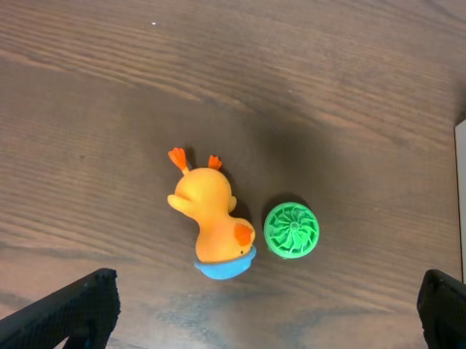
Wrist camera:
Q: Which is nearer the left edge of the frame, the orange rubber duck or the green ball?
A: the orange rubber duck
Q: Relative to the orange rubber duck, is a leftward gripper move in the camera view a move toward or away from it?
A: toward
